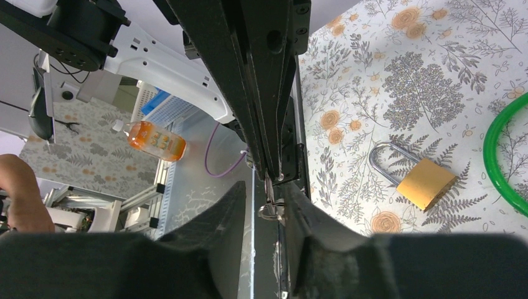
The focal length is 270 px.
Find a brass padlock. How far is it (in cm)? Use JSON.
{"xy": [426, 182], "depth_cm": 33.7}
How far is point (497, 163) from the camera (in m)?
0.309
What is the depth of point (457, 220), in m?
0.315
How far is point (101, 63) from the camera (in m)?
0.343
